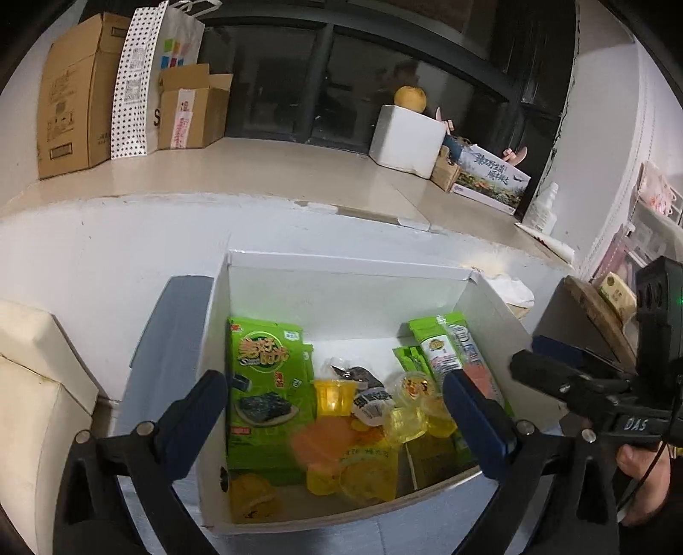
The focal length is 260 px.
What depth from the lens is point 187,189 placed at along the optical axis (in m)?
0.285

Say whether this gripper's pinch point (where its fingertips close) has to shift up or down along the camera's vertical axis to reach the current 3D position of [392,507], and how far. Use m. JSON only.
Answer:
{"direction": "down", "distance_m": 0.066}

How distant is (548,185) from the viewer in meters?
0.545

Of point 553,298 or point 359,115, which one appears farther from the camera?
point 359,115

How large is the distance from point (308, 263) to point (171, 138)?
53.7 centimetres

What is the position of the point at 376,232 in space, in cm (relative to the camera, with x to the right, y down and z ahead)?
(5.5, -8.7, 35.0)

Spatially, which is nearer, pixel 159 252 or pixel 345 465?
pixel 345 465

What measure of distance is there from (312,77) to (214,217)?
0.611 m

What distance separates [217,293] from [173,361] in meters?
0.132

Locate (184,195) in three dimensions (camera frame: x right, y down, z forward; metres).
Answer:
(-0.191, -0.125, 0.273)

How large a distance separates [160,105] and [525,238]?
935mm

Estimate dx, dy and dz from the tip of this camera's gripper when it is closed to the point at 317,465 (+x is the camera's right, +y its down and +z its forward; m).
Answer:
(-0.014, 0.095, 0.039)

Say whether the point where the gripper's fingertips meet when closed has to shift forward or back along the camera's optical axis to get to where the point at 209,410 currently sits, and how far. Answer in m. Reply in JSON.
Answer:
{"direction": "back", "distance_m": 0.042}

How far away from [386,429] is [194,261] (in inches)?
12.61

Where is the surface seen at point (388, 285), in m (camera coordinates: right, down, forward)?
(0.054, -0.010, 0.274)

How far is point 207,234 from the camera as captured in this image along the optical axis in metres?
0.311

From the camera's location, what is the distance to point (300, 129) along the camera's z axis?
0.690m

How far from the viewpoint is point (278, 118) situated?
66.5cm

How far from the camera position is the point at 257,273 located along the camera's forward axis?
9.11 inches

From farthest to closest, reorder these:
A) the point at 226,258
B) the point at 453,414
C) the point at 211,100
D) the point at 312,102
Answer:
the point at 312,102
the point at 211,100
the point at 226,258
the point at 453,414

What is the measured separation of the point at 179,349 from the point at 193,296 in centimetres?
9.1

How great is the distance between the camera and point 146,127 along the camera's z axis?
36.8 cm

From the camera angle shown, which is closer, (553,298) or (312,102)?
(553,298)

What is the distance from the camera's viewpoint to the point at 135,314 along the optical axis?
368 mm

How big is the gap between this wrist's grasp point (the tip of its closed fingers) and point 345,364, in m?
0.163

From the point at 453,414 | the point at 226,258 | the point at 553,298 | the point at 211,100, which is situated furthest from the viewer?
the point at 553,298

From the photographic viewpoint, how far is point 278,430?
18.6 centimetres
